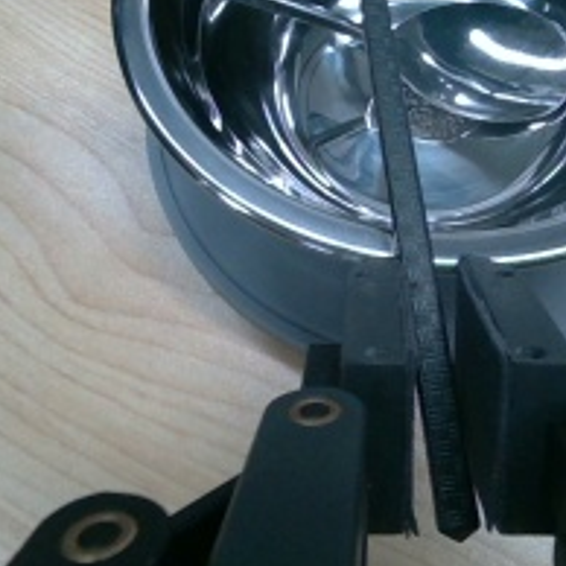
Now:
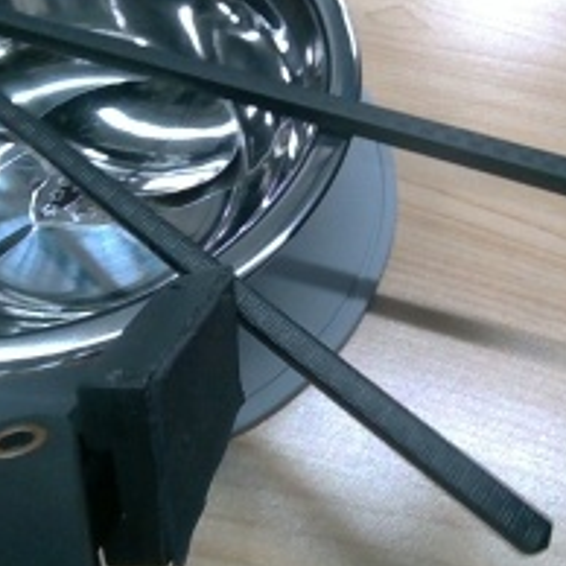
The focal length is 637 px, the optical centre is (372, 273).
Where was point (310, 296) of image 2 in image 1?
out of view
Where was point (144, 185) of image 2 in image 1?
[479, 109]
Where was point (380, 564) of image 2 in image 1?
out of view
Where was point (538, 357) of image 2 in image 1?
out of view
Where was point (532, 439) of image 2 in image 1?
out of view
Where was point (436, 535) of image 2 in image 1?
out of view
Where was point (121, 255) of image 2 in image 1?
[446, 173]
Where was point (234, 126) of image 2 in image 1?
out of view
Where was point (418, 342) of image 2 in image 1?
out of view
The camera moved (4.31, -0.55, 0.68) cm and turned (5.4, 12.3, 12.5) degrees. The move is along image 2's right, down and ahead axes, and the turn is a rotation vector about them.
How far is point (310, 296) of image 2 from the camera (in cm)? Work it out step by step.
Match in image 1: out of view, so can't triangulate
Estimated depth ≈ 16.1 cm
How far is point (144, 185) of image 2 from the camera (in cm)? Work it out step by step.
Match in image 1: (479, 109)
Lens distortion: small
Corrected for the turn = (479, 109) rotated by (-5.4, -12.3, -12.5) degrees = (311, 168)
Shift in x = 311 − 144 = 167 px
Pixels from centre = 311 − 372 = -61 px
Depth = (focal length × move right − pixels from centre × move ahead) ÷ shift = (637 × 4.31 − (-61) × 0.68) ÷ 167 = (2745.47 − (-41.48)) ÷ 167 = 2786.95 ÷ 167 = 16.7 cm
